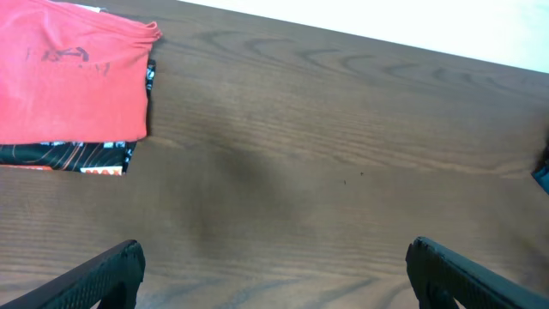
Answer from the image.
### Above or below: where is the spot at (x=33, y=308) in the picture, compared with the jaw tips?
below

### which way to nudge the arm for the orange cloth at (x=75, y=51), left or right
left

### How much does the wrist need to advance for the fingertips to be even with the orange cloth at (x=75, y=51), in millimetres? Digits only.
335

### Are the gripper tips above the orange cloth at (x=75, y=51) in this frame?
no

